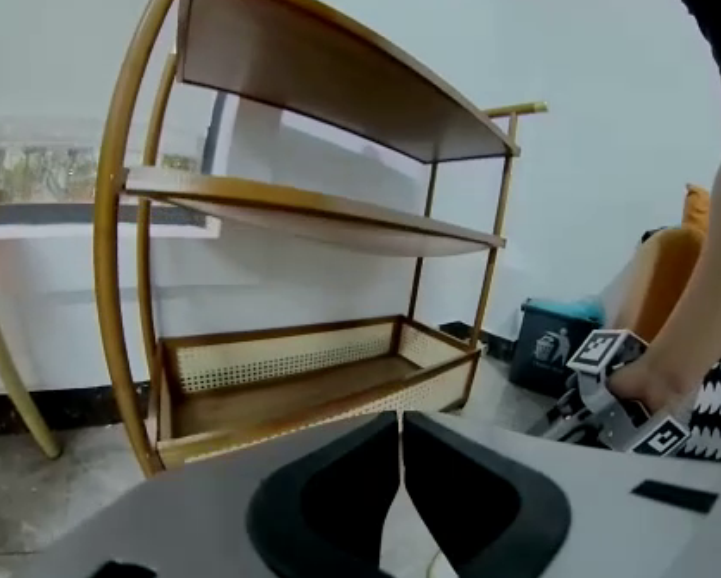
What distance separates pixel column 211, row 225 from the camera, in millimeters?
about 473 mm
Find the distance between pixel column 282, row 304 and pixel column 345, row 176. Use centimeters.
about 35.2 cm
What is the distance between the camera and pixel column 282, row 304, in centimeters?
about 62.3 cm
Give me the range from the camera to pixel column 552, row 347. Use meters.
about 0.702 m
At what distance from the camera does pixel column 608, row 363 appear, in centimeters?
about 19.8 cm
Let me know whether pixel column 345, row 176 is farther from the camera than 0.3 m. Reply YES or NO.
YES
